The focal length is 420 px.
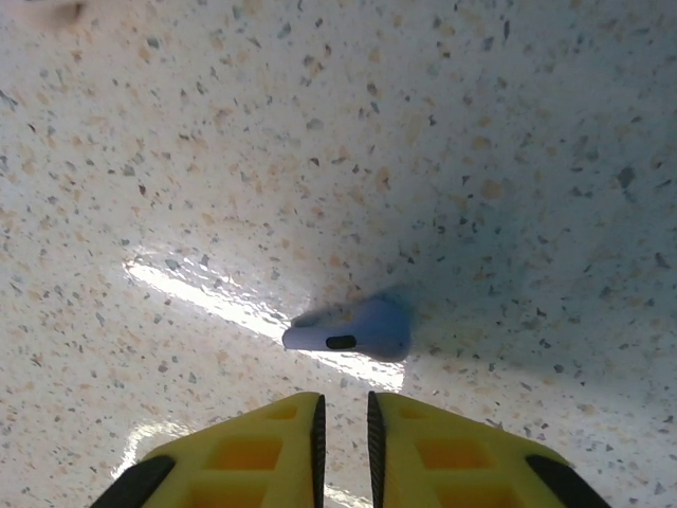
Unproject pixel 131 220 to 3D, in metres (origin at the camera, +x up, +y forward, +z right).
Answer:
(0.010, 0.111, -0.056)

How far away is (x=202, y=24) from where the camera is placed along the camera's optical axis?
0.092 meters

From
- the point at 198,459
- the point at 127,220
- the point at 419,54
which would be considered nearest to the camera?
the point at 198,459

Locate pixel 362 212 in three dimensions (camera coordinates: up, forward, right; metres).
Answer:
(0.011, 0.099, 0.005)

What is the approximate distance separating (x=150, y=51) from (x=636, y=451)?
6.11 inches

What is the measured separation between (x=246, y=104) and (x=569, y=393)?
0.106 meters

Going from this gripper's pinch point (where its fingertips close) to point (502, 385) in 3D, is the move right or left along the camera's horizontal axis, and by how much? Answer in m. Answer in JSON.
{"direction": "right", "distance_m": 0.041}

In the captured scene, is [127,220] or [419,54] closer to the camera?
[419,54]

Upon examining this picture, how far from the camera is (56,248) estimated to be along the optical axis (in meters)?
0.118

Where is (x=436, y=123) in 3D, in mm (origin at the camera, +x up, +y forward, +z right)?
(29, 90, 21)

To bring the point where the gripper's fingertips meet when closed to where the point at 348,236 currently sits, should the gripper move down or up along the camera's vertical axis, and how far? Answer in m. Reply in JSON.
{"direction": "up", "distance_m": 0.040}

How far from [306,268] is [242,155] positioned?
0.032 meters

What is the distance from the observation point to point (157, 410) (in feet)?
0.428

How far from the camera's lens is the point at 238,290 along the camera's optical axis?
0.112 meters

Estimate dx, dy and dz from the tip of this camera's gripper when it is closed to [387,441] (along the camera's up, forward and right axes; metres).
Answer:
(0.005, -0.027, 0.006)

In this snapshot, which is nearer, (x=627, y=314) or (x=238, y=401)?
(x=627, y=314)

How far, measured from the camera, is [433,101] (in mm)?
89

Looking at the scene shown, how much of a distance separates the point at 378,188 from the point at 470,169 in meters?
0.021

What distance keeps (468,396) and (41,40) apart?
139 mm

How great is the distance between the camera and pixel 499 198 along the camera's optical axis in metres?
0.092

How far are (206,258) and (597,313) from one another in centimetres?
9.8

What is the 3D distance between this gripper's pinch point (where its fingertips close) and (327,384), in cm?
2.3

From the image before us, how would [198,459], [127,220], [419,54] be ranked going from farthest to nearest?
[127,220] → [419,54] → [198,459]

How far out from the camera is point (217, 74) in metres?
0.095

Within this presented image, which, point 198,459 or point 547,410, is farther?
point 547,410

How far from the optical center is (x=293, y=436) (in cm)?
6.8

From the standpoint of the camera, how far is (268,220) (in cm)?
10.4
